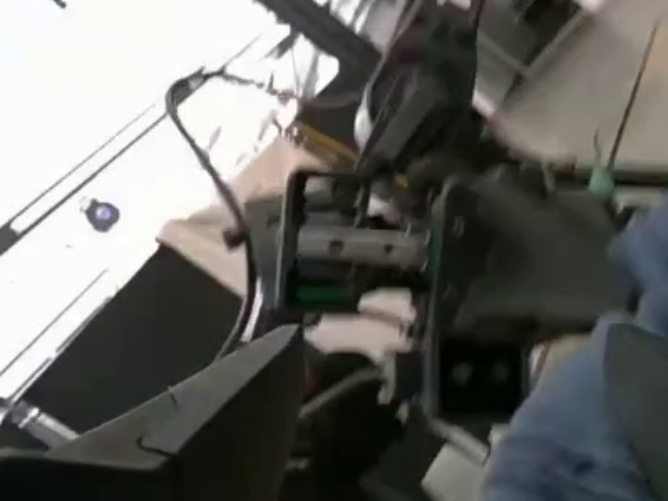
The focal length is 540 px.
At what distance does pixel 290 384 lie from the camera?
9.5 centimetres

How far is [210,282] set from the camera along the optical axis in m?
2.295

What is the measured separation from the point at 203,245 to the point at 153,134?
3.579ft

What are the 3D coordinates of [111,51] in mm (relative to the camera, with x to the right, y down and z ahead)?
(-1147, -1038, 2974)

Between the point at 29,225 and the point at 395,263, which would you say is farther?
the point at 29,225

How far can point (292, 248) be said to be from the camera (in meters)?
0.206

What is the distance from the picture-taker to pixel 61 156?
9.554 feet

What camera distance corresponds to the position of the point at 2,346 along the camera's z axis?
2.449 meters

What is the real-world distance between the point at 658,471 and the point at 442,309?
0.378 feet

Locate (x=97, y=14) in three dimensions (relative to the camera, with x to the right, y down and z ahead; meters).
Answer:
(-1.172, -1.185, 2.870)

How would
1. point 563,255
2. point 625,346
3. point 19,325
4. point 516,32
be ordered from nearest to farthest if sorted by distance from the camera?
point 625,346 → point 563,255 → point 19,325 → point 516,32

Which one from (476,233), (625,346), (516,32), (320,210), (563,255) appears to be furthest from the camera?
(516,32)

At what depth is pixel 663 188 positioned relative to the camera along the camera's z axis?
20.57 inches

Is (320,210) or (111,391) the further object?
(111,391)

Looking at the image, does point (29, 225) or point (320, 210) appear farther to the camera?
point (29, 225)

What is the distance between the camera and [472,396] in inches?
9.17

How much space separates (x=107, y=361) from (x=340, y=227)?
2142mm

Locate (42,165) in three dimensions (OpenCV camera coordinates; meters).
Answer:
(-1.420, -0.420, 2.846)

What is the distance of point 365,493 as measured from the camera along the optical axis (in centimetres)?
96.1

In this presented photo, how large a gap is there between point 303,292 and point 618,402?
0.454 ft

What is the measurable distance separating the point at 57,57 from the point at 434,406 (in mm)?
3069

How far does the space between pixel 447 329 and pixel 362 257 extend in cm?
4.2

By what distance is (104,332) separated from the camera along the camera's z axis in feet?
7.128
